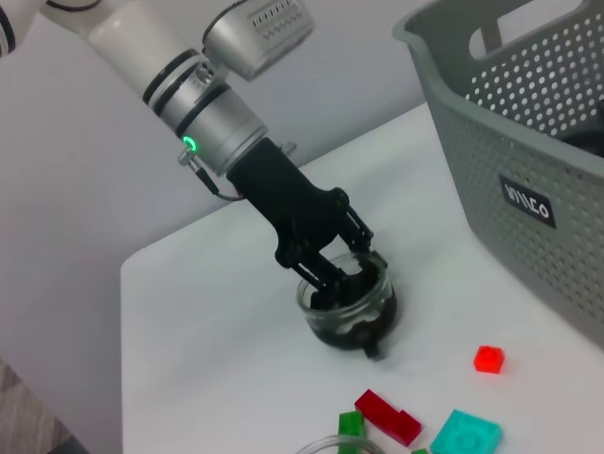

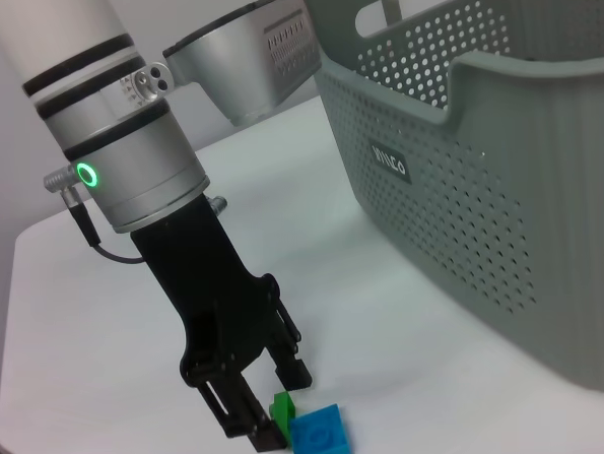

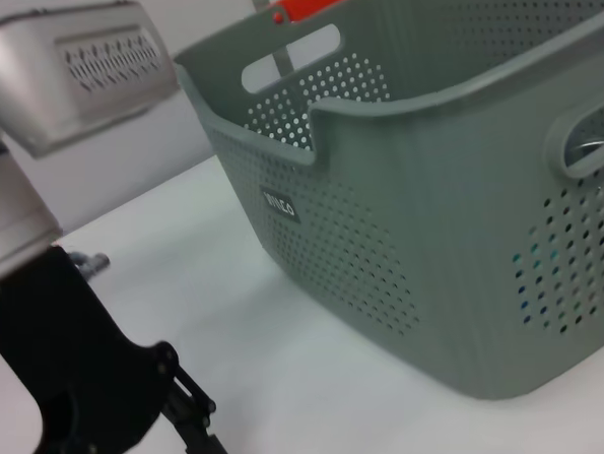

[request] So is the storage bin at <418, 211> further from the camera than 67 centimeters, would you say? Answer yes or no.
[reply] no
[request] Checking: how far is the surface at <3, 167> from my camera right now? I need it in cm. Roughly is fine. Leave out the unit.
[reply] 28
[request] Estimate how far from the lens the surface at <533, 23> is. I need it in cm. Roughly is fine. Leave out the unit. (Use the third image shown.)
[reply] 48
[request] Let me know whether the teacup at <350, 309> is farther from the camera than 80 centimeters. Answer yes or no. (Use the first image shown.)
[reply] no
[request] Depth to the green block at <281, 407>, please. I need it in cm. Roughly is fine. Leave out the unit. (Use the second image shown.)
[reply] 38
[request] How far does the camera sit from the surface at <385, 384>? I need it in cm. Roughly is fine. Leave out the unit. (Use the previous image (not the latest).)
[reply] 39
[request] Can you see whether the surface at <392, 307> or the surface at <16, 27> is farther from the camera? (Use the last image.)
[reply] surface at <392, 307>
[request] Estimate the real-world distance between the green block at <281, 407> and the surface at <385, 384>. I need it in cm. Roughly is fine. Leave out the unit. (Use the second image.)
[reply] 7
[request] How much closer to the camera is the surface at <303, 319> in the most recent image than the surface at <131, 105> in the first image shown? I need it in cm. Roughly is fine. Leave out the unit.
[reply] 26
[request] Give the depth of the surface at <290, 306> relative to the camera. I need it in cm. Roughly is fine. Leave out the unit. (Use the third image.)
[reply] 50
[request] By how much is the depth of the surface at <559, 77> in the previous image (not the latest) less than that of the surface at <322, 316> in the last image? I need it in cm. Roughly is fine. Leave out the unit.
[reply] 25
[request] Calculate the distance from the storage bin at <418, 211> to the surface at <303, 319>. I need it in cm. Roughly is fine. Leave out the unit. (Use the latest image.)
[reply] 22
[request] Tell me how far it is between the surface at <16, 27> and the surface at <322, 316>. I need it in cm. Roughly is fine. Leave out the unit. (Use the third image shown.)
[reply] 30
